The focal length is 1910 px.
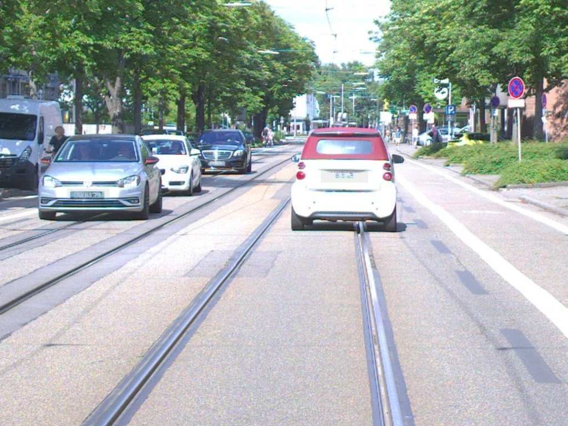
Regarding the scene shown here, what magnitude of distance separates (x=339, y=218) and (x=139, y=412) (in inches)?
683

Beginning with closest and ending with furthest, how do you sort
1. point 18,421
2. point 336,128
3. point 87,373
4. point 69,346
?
point 18,421, point 87,373, point 69,346, point 336,128

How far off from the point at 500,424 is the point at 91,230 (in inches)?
722

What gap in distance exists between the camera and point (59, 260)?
21.6 meters

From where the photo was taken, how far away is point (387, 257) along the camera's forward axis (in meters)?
23.0

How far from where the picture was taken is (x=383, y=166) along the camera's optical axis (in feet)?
90.5

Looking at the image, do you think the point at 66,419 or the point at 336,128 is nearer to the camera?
the point at 66,419

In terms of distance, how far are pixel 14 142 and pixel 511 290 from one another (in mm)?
33989

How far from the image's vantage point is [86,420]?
1003 cm

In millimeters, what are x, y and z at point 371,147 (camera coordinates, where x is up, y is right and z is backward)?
(941, 1272, -27707)

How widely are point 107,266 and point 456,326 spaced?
6.84 m

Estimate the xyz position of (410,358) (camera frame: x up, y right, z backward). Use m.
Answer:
(-0.97, 0.84, -12.78)

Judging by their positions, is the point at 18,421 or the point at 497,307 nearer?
the point at 18,421

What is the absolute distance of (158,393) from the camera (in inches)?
436

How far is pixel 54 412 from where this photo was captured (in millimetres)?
10188

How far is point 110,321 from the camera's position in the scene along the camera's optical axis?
14.9 meters

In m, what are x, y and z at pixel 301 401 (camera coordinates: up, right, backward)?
(-1.05, 0.10, -10.76)

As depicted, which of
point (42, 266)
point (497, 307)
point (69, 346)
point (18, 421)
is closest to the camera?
point (18, 421)

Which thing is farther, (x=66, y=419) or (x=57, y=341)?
(x=57, y=341)

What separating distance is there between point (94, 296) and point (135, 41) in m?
57.8

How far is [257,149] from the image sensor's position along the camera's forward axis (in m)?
64.5

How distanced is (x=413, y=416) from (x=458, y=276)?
989 centimetres

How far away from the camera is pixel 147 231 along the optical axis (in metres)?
27.8
